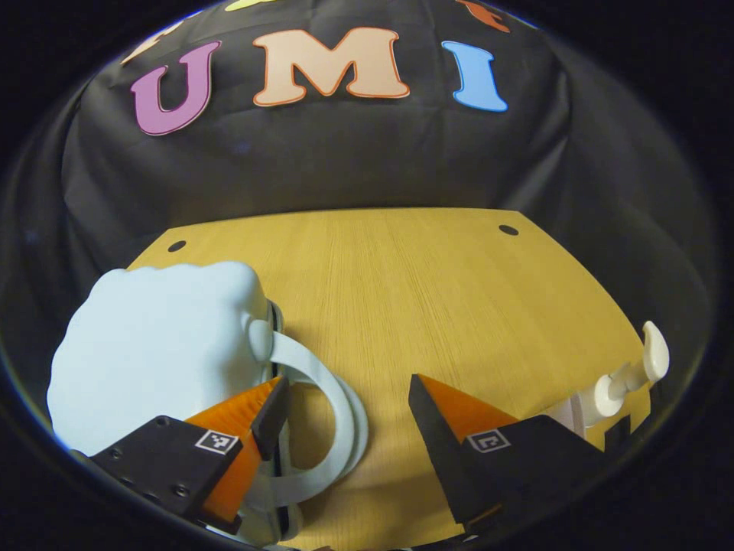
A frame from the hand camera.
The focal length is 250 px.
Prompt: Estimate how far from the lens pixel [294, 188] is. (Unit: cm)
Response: That's 55.1 cm.

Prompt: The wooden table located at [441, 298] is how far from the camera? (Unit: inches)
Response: 13.9 in, roughly.

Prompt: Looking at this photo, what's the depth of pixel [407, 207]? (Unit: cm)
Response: Pixel [407, 207] sits about 63.0 cm away.

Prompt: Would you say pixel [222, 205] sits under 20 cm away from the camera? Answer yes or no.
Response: no

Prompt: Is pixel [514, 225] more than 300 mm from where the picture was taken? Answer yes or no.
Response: yes

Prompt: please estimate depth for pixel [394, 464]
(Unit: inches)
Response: Its depth is about 6.4 in.

